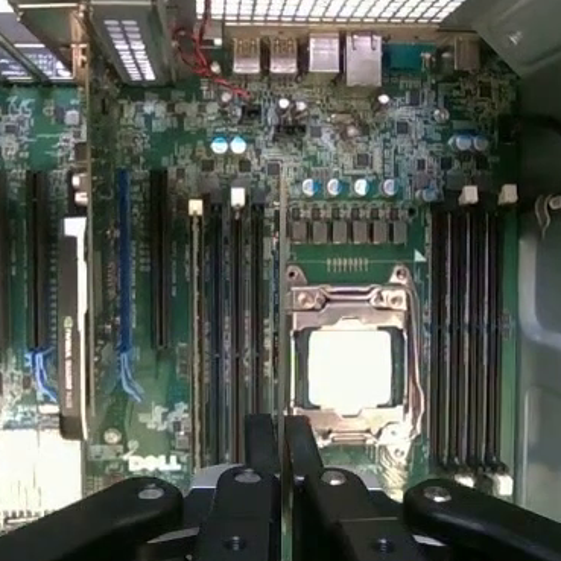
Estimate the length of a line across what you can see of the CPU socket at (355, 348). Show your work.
Real span ≈ 8.2 cm
Opposite edges: (353, 284), (359, 442)
Apparent span = sqrt((359 - 353)^2 + (442 - 284)^2) = 158 px
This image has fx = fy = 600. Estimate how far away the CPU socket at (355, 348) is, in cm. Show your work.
Distance from the camera = focal length * real span / apparent span = 600 * 8.2 / 158 = 31.1 cm
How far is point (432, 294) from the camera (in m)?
0.311
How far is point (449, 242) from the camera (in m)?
0.311
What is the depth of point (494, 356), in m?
0.313
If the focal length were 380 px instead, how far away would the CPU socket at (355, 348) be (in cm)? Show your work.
Distance from the camera = focal length * real span / apparent span = 380 * 8.2 / 158 = 19.7 cm
